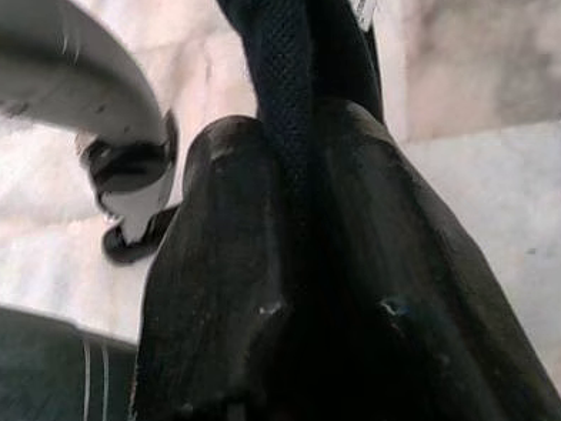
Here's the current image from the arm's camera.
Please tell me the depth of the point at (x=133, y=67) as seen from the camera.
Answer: 42.3 centimetres
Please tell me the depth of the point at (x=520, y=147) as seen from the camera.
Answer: 85.5 centimetres
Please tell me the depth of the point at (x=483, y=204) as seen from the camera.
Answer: 83.1 centimetres
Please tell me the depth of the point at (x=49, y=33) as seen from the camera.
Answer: 33.0 centimetres
